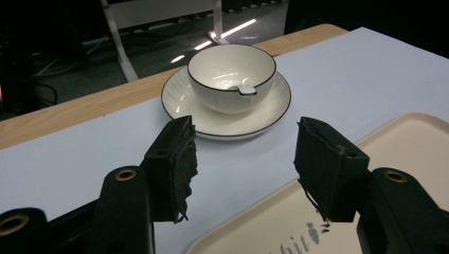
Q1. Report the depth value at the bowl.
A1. Seen from the camera, the bowl lies at a depth of 13.6 inches.

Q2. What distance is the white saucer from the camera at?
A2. The range from the camera to the white saucer is 12.2 inches.

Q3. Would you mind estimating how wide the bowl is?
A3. The width across the bowl works out to 3.9 inches.

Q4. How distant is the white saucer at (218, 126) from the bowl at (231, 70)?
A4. The segment joining the bowl at (231, 70) and the white saucer at (218, 126) has a length of 3.7 inches.

